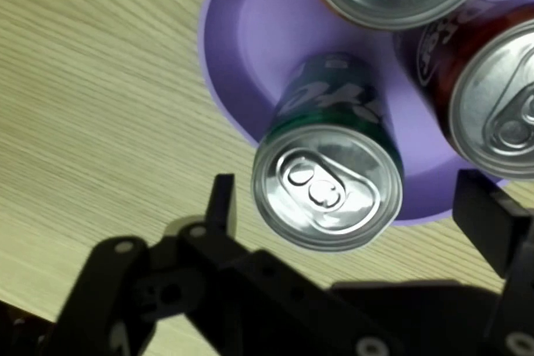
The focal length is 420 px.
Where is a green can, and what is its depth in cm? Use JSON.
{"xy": [328, 173], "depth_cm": 14.9}
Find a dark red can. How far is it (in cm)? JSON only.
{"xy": [519, 64], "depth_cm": 12.7}
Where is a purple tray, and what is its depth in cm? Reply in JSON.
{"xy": [269, 25], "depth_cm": 23.6}
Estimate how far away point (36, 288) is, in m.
0.35
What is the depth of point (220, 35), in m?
0.23
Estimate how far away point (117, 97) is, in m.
0.27
